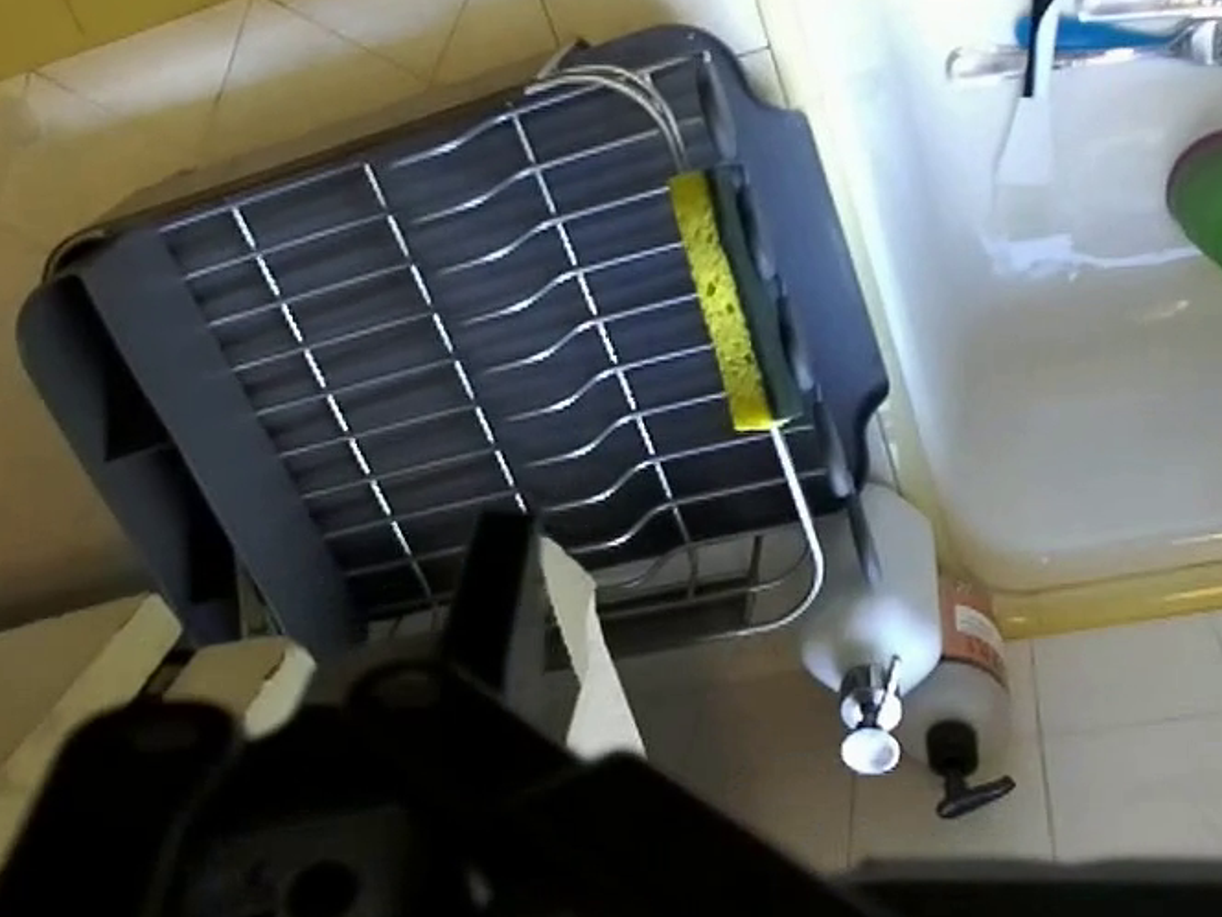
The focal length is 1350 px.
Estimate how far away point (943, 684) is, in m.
0.733
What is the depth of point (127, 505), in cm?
71.9
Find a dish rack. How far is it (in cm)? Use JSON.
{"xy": [367, 347], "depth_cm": 77.1}
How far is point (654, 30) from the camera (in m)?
0.672
